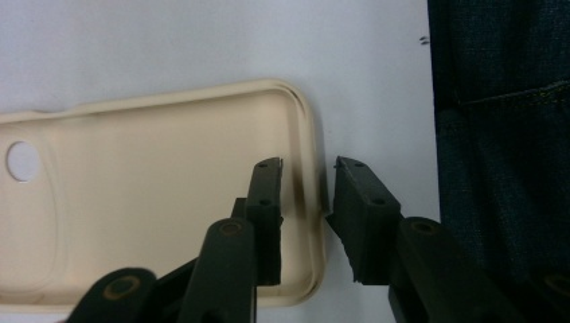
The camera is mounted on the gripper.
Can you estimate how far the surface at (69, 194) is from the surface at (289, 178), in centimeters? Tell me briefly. Close to 10.1 centimeters.
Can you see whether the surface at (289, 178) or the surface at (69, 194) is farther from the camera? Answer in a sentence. That would be the surface at (69, 194).
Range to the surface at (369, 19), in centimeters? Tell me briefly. Approximately 10.6 centimeters.
